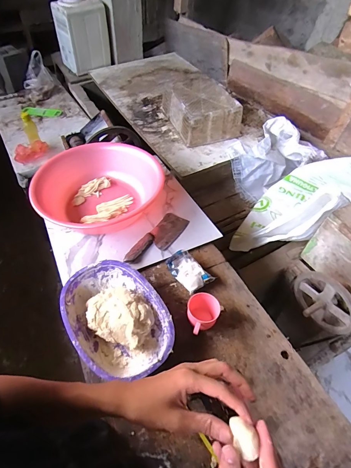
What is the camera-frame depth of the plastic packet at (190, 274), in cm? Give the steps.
Edges: (172, 255), (203, 286)
Physical size parallel to the image plane ≈ 12.3 cm
Size in pixels = √((203 − 172)² + (286 − 255)²) = 44 px
Focal length ≈ 290 px
Distance from the camera = focal length × physical size / size in pixels = 290 × 12.3 / 44 = 81.1 cm
